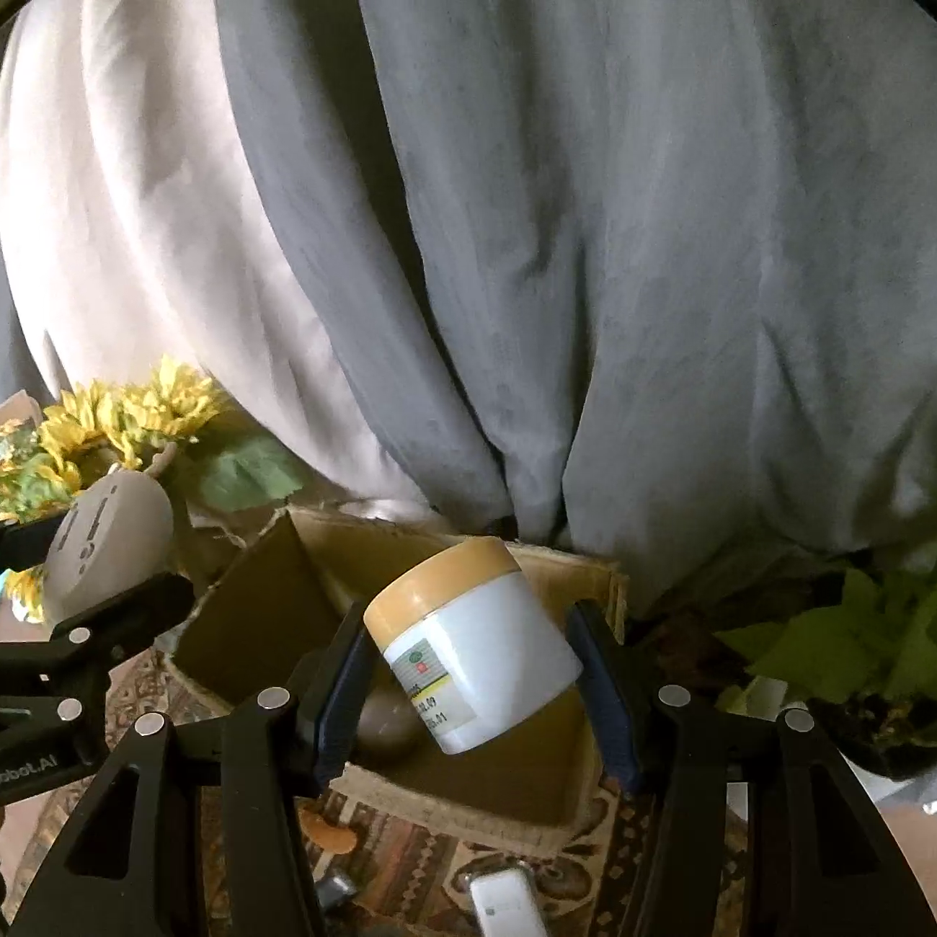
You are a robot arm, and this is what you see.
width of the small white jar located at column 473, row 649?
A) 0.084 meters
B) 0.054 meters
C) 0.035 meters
C
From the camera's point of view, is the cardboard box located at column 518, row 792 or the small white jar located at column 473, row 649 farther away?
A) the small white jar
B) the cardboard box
B
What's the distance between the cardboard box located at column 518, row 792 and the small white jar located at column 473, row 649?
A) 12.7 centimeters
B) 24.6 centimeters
B
